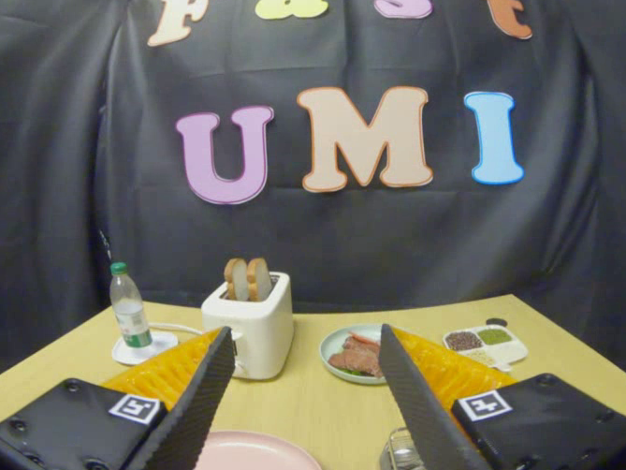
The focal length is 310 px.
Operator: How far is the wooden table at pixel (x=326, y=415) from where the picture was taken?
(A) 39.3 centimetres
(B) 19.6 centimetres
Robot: A
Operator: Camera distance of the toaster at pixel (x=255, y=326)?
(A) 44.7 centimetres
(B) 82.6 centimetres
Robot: A
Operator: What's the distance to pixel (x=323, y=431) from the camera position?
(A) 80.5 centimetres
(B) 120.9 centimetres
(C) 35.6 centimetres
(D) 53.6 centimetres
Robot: C
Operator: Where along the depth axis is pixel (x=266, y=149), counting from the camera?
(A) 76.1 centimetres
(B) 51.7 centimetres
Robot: A
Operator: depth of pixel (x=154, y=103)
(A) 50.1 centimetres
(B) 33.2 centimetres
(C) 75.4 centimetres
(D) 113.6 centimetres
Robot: C
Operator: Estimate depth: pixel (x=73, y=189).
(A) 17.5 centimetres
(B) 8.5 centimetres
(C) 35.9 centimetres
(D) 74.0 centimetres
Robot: D
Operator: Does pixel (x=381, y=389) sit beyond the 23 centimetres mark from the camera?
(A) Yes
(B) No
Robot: A
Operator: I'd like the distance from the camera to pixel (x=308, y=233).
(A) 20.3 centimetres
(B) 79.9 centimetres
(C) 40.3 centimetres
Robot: B
